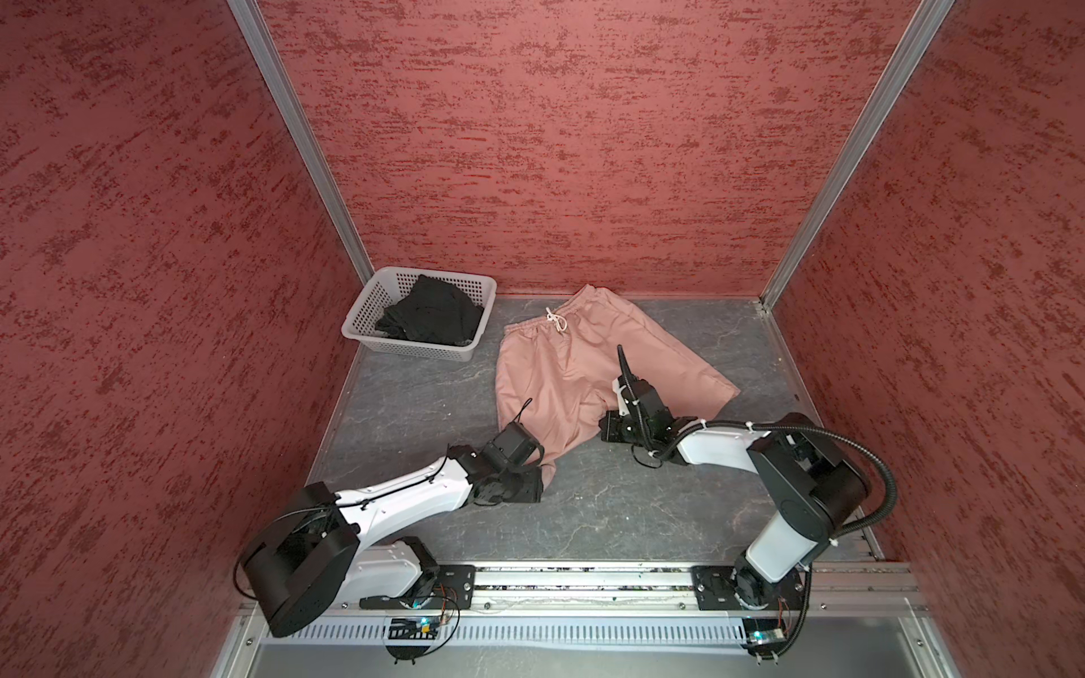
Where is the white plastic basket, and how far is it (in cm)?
(383, 287), 116.0 cm
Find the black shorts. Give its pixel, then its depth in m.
(421, 314), 1.080 m
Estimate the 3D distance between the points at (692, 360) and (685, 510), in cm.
38.7
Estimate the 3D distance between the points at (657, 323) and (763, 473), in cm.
68.2
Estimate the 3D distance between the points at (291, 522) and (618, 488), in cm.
62.2
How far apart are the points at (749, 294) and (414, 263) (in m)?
1.005
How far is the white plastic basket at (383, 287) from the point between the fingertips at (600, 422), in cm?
71.4
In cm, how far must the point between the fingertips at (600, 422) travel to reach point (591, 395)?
7.0
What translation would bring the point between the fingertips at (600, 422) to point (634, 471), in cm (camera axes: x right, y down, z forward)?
6.9, 9.7, -5.1
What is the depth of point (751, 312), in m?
1.221
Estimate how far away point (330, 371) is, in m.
1.026
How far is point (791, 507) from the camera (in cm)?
49.1
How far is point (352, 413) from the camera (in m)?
1.000
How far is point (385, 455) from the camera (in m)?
0.921
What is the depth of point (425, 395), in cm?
101.7
